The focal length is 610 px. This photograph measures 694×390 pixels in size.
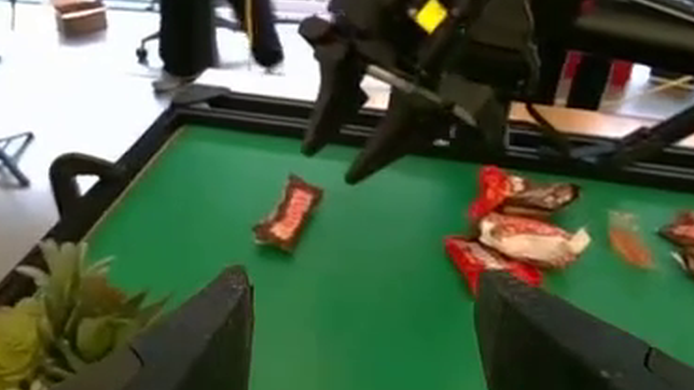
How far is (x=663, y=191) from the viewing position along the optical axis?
66.5 cm

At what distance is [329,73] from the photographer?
45.7cm

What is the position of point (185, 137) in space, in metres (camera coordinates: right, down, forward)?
(-0.195, -0.070, 0.713)

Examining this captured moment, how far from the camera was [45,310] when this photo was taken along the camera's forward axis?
0.337 meters

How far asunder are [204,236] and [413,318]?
0.685ft

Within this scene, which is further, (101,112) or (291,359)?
(101,112)

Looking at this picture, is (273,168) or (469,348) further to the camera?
(273,168)

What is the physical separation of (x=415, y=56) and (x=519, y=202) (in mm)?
218

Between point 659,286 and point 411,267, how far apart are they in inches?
8.32

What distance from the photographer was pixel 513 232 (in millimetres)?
541

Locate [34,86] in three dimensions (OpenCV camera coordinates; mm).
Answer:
(-1473, -511, 2714)

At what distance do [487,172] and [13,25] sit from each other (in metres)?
3.468

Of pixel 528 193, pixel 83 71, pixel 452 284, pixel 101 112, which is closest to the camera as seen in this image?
pixel 452 284

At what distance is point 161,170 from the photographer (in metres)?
0.649

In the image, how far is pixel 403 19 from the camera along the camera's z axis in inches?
16.23

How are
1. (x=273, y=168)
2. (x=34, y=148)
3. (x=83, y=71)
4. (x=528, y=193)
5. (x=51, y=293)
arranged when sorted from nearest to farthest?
(x=51, y=293)
(x=528, y=193)
(x=273, y=168)
(x=34, y=148)
(x=83, y=71)

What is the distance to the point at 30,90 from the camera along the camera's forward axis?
105.34 inches

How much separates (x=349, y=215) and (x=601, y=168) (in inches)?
11.13

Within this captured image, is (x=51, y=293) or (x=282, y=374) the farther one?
(x=282, y=374)

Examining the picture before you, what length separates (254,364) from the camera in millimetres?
443

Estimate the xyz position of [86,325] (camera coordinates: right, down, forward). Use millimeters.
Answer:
(-148, 74, 331)

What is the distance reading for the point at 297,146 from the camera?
2.314ft

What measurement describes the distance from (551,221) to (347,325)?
0.249 meters
